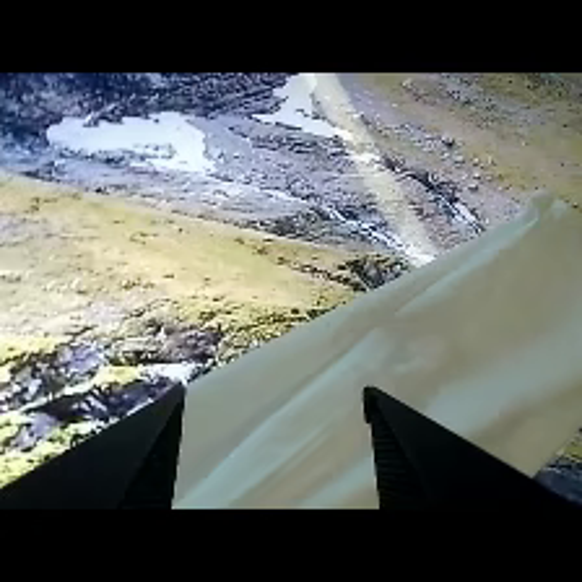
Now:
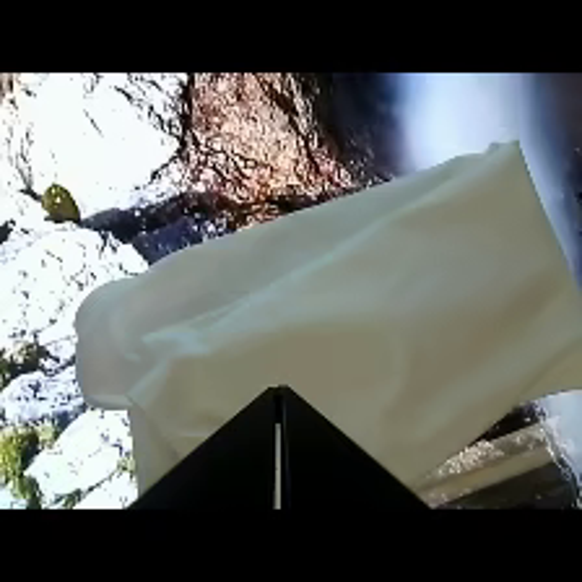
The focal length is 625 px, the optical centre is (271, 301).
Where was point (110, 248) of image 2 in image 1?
out of view
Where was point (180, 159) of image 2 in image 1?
out of view
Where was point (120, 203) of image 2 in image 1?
out of view
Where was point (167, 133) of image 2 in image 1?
out of view
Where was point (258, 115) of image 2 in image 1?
out of view
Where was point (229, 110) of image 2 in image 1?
out of view
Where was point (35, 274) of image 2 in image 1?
out of view
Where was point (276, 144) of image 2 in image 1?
out of view
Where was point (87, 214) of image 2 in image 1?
out of view
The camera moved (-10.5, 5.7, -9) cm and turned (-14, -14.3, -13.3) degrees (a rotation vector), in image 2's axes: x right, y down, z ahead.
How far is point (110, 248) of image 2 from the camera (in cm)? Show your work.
Match in image 1: out of view, so can't triangulate
Depth: about 39.8 cm
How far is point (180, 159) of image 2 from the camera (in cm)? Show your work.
Match in image 1: out of view, so can't triangulate
Depth: about 40.5 cm
